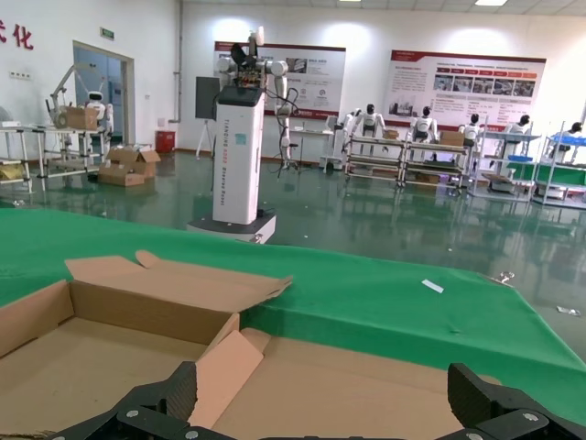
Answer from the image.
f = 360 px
Query: Between the surface at (526,319) and the surface at (495,390), how far is it? (Unit: cm) No need to be exact. Number only.
Result: 54
Query: How far off is the surface at (67,338) from the surface at (149,178)? (Unit: cm) No need to be exact. Number only.
Result: 512
Query: Would you say the surface at (526,319) or the surface at (495,390) is farther from the camera?
Result: surface at (526,319)
Query: In terms of depth, which comes first from the camera: the surface at (149,178) or the surface at (426,57)?
Result: surface at (149,178)
